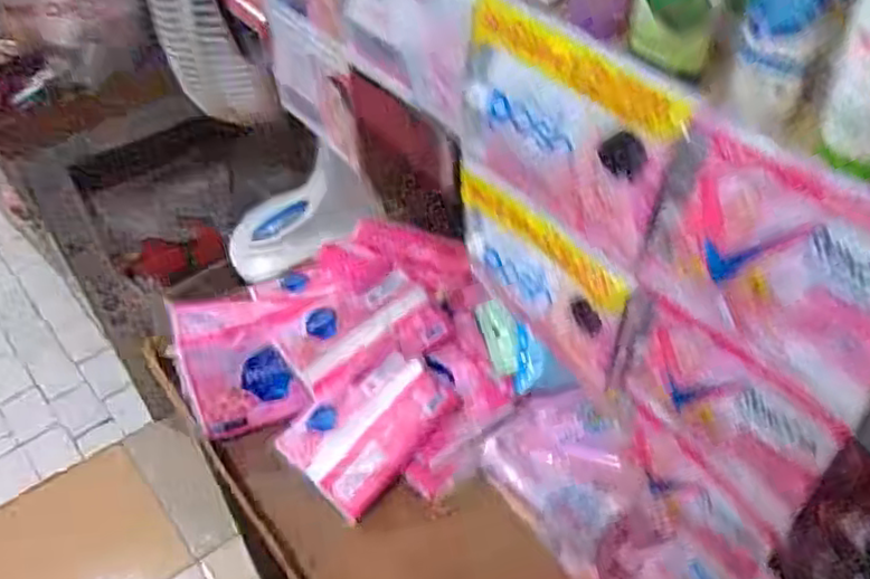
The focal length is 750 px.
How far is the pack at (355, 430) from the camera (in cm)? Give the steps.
Endpoints: (431, 363), (311, 485)
Real size ≈ 16.7 cm
Size in the image = sqrt((431 - 311)^2 + (485 - 363)^2) = 171 px
Depth = focal length * real size / size in the image = 750 * 16.7 / 171 = 73.2 cm
